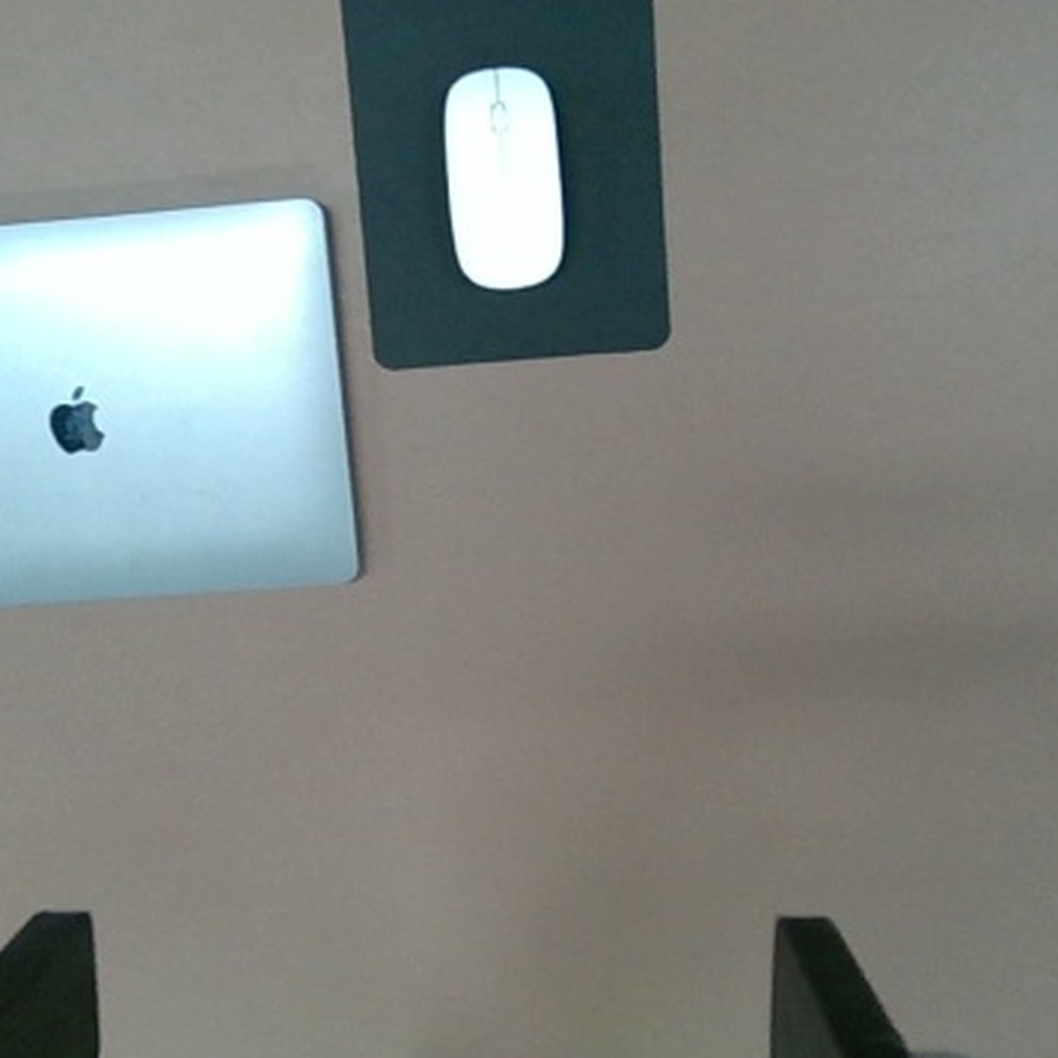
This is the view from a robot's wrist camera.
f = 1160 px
Input: With the camera held level facing north, which way from centre lies the silver laptop, west or east?
Output: West.
Input: If the silver laptop and the mouse were both pushed leftward across the camera's view, which of the silver laptop or the mouse would be in the lead?
Output: The silver laptop.
Input: A curtain is raised over the photo from its bottom edge. Which of the silver laptop or the mouse gets covered first?
Output: The silver laptop.
Input: Which of the silver laptop or the mouse survives longer if the picture is cropped downward from its top?
Output: The silver laptop.
